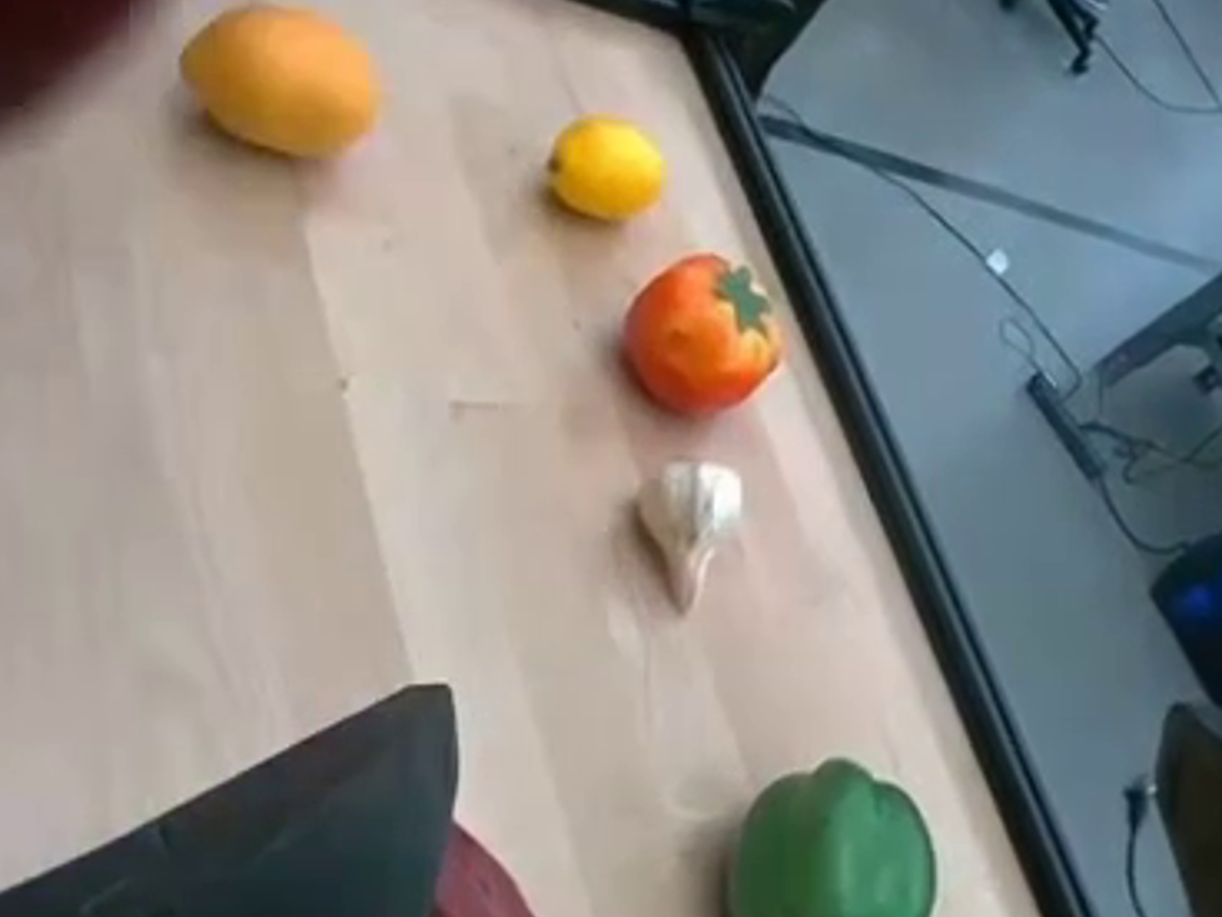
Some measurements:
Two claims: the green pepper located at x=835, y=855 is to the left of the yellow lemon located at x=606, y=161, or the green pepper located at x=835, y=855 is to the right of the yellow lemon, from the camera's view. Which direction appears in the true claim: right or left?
right
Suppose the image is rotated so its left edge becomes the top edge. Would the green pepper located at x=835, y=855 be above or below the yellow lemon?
below
